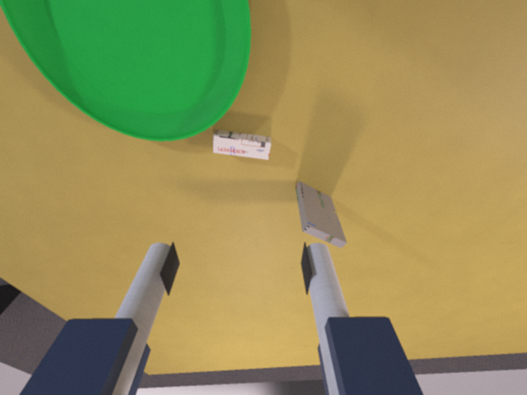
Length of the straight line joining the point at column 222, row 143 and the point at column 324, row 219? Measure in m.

About 0.143 m.

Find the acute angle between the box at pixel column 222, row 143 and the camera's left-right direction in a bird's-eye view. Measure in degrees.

About 8 degrees.

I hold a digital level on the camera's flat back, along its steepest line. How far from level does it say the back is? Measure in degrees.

About 38 degrees.

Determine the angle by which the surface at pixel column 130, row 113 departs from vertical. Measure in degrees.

About 68 degrees.

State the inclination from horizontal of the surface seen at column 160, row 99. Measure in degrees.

About 0 degrees.

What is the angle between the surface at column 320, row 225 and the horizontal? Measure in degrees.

About 90 degrees.

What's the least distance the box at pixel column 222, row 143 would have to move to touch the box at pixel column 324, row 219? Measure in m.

About 0.057 m.

